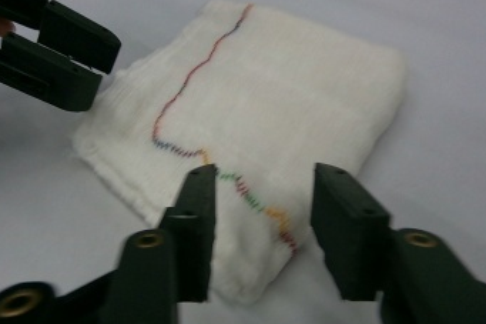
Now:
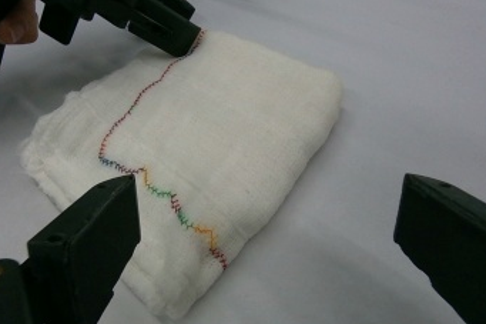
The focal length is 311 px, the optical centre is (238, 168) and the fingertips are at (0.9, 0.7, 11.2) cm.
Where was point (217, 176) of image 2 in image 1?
[283, 158]
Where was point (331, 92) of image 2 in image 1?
[396, 72]
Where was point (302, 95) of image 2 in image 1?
[366, 75]
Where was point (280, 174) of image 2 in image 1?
[348, 157]
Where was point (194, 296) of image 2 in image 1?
[266, 280]
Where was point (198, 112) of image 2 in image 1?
[255, 92]
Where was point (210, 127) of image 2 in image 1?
[270, 108]
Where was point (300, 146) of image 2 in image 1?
[367, 127]
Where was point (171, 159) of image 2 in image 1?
[232, 141]
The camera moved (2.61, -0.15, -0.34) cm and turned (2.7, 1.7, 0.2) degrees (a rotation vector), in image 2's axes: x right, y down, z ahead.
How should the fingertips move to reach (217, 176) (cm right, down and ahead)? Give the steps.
Match in image 1: (283, 158)
Lens distortion: small
Without the rotation = (283, 158) rotated by (-2.7, -1.7, -0.2) degrees = (274, 173)
Disparity in x = 274 - 217 = 57 px
Pixels from centre = 274 - 238 = 36 px
Depth = (focal length · move right - pixels from centre · move ahead) / disparity = (311 · 2.61 - 36 · (-0.34)) / 57 = (811.71 - (-12.24)) / 57 = 823.95 / 57 = 14.5 cm
Right of the camera = (x - centre x) · depth / focal length = (217 - 238) · 14.5 / 311 = -1.0 cm
Down from the camera = (y - centre y) · depth / focal length = (176 - 168) · 14.5 / 311 = 0.4 cm
Offset = (right, down, depth) - fingertips = (-1.0, 0.4, 14.5) - (0.9, 0.7, 11.2) = (-1.9, -0.3, 3.3) cm
Between the fingers? no
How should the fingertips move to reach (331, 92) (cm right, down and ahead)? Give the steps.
Match in image 1: (396, 72)
Lens distortion: small
Without the rotation = (396, 72) rotated by (-2.7, -1.7, -0.2) degrees = (382, 89)
Disparity in x = 382 - 331 = 51 px
Pixels from centre = 382 - 238 = 144 px
Depth = (focal length · move right - pixels from centre · move ahead) / disparity = (311 · 2.61 - 144 · (-0.34)) / 51 = (811.71 - (-48.96)) / 51 = 860.67 / 51 = 16.9 cm
Right of the camera = (x - centre x) · depth / focal length = (331 - 238) · 16.9 / 311 = 5.1 cm
Down from the camera = (y - centre y) · depth / focal length = (92 - 168) · 16.9 / 311 = -4.1 cm
Offset = (right, down, depth) - fingertips = (5.1, -4.1, 16.9) - (0.9, 0.7, 11.2) = (4.2, -4.8, 5.7) cm
Between the fingers? no
